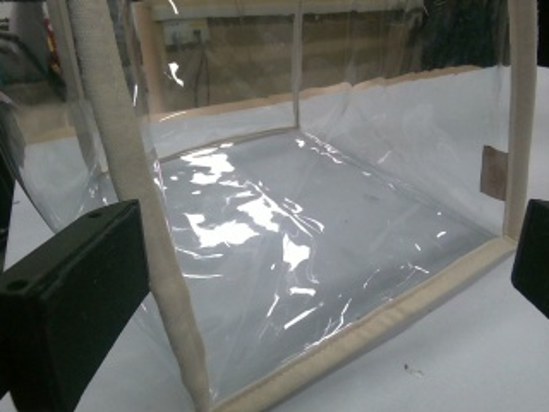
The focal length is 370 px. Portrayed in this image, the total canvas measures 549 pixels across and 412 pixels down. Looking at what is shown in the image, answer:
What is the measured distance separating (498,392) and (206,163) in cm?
26.7

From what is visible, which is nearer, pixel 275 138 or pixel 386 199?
pixel 386 199

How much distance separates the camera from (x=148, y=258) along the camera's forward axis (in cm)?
9.5

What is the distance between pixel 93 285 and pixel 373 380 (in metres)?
0.12

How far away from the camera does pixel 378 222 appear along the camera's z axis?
9.91 inches

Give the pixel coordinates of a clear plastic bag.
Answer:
[287,215]

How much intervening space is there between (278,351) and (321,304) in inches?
1.39

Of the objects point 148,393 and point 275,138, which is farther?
point 275,138

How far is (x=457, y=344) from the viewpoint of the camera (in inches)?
6.42

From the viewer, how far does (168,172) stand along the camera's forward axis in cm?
32.3

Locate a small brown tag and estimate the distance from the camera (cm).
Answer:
(493,170), 21.8 cm

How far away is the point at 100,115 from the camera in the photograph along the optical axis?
90mm

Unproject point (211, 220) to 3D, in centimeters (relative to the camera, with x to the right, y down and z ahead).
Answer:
(-4.3, 1.0, 26.2)

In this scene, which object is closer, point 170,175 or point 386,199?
point 386,199

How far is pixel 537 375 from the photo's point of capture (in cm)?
14.9

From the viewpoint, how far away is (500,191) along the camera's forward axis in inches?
8.52

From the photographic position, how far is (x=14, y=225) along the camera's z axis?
258 mm

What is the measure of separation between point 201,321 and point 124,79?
5.24 inches

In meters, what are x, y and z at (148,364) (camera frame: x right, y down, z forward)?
(-0.057, 0.072, 0.170)
